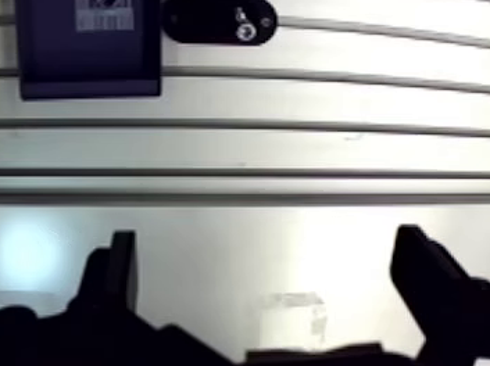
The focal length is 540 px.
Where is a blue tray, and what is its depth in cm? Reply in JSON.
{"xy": [89, 65], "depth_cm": 47.1}
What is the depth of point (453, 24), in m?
0.473
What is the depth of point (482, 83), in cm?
49.7
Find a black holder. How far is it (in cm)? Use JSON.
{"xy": [199, 17], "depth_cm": 45.5}
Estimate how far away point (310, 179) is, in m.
0.533
